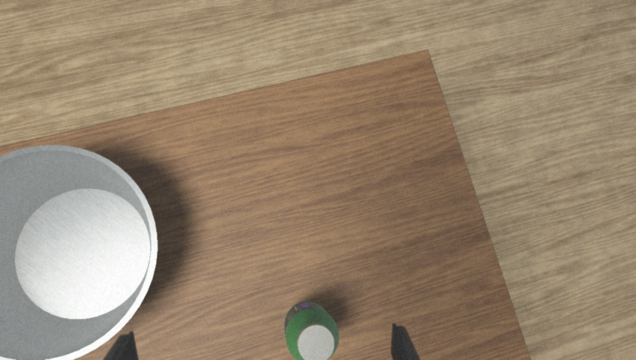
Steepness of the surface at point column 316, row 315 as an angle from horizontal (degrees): 63
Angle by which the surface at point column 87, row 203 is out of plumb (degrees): 90
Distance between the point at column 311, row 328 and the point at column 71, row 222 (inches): 10.8
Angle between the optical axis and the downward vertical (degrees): 11
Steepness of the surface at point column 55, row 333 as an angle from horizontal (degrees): 73
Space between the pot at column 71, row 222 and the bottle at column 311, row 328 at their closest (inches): 4.9
